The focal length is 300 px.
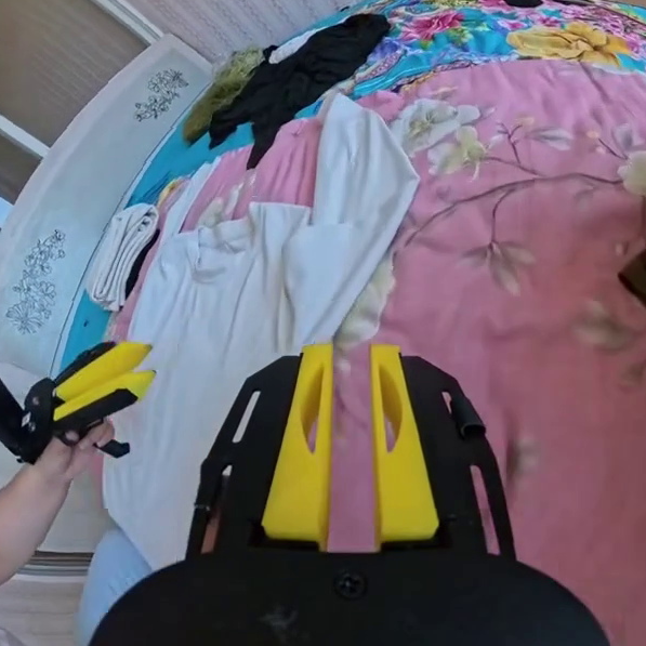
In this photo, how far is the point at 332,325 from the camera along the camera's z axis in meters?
0.311

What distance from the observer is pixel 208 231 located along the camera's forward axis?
0.541 metres

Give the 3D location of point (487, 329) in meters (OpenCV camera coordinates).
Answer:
(0.137, 0.004, 0.230)

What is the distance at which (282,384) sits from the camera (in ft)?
0.313

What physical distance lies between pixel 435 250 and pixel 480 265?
0.050 m

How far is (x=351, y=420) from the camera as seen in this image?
0.863ft

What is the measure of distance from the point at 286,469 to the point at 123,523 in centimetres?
66.7

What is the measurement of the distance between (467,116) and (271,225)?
1.015 feet

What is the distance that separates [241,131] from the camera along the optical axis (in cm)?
74.7

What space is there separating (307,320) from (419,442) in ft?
0.840

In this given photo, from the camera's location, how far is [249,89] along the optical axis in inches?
31.19

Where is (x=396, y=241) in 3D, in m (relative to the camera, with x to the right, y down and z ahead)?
(0.078, -0.089, 0.316)

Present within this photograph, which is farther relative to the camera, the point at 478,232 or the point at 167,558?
the point at 167,558

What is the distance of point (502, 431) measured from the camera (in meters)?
0.194

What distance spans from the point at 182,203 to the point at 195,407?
536 millimetres

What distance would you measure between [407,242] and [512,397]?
18.7 cm

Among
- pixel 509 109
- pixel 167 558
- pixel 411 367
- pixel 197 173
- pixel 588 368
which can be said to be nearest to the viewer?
pixel 411 367

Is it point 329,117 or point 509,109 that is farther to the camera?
point 329,117

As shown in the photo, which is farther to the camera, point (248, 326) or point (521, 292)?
point (248, 326)

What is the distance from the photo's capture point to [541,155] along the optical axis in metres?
0.244

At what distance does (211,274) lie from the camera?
0.493 metres

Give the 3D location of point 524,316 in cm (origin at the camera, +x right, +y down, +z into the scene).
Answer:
(16.5, -0.8, 21.6)

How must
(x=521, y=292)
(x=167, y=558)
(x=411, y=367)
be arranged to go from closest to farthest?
(x=411, y=367) → (x=521, y=292) → (x=167, y=558)
